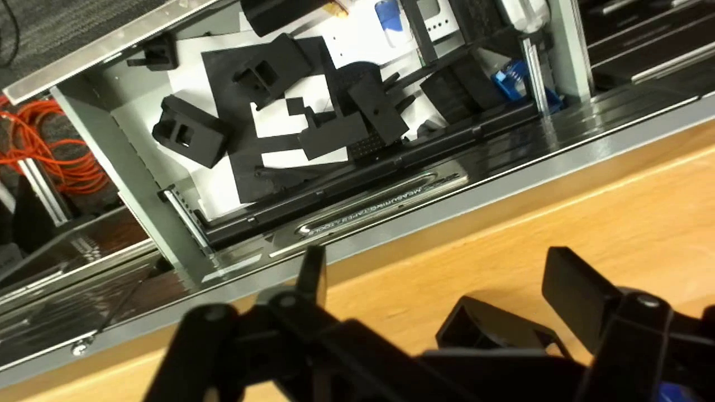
Operator: how far away is the point at (x=456, y=24) from the camera in this shot
(Unit: inches) Leave out the unit.
Robot: 17.4
Operator: How far away does the point at (x=596, y=111) sit from the point where this was shot? (Unit: inches) Leave out the unit.
Robot: 14.9
Operator: Distance of the point at (x=228, y=41) from the lens? (Unit: inches) Leave out the unit.
Robot: 17.9
Operator: How much farther off is the point at (x=78, y=42) than the point at (x=602, y=266)? (Unit: inches) Leave out the unit.
Robot: 32.1
Operator: What's the depth of the point at (x=329, y=347) in this frame? (Unit: inches) Leave out the unit.
Robot: 3.5
Operator: From the camera, how far is the point at (x=447, y=107)? (Unit: inches) Leave out the unit.
Robot: 18.6
Operator: Quick check: how far is the point at (x=602, y=266) from the point at (x=329, y=347)? (Unit: inches) Leave out the unit.
Robot: 10.8
